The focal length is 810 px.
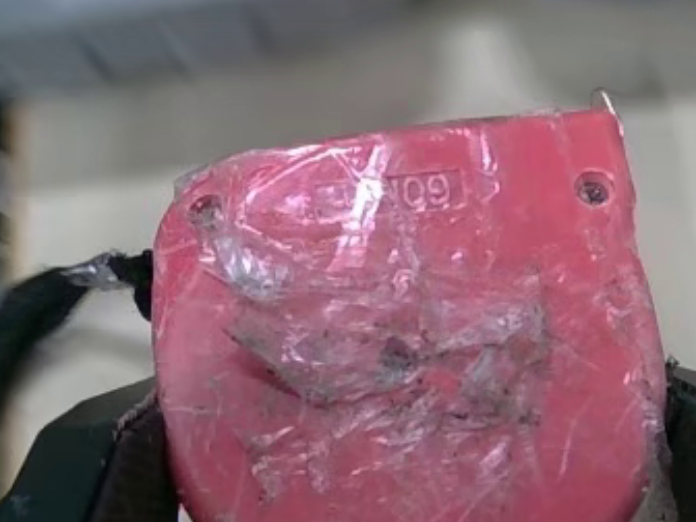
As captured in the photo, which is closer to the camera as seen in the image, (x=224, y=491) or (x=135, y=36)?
(x=224, y=491)

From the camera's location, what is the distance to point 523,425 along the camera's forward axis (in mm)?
85

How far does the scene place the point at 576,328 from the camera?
8.9 centimetres

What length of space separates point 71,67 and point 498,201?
0.228ft

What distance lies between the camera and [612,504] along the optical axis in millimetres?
83

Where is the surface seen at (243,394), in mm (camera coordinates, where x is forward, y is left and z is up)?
(88, 11, -15)

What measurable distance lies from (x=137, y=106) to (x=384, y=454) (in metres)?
0.073

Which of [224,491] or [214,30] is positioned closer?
[224,491]

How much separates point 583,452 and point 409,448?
0.060ft

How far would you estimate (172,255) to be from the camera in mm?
96

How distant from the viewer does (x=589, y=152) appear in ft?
0.315

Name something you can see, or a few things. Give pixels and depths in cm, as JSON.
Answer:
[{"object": "tape measure", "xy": [411, 386], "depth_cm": 8.7}]

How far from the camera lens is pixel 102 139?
0.129 metres

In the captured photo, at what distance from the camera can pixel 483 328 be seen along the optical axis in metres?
0.089

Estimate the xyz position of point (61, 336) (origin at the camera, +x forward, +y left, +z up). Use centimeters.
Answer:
(11.7, 4.2, -1.1)

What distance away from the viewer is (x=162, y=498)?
0.088m
